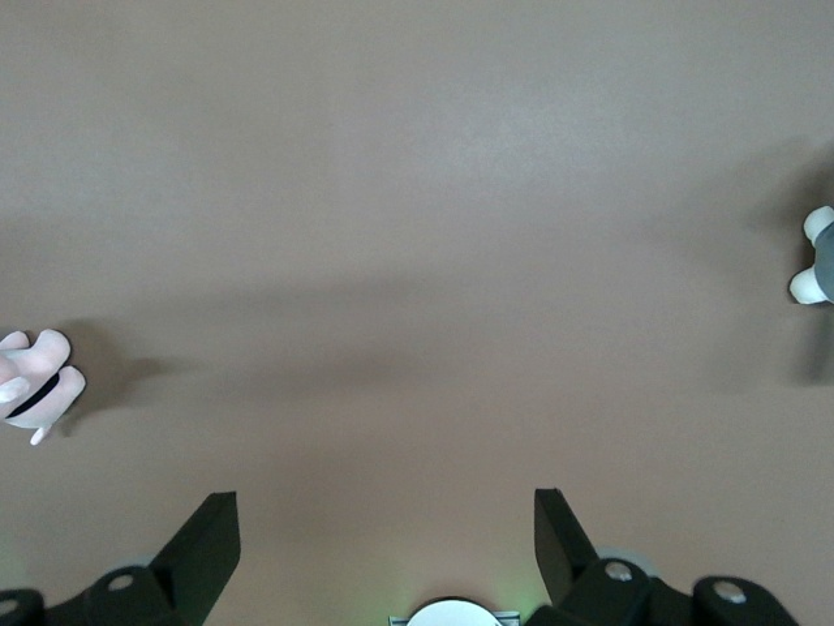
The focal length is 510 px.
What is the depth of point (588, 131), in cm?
56.3
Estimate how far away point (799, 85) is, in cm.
54.4
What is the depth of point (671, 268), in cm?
59.3
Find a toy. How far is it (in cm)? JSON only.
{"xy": [39, 387], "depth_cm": 59.7}
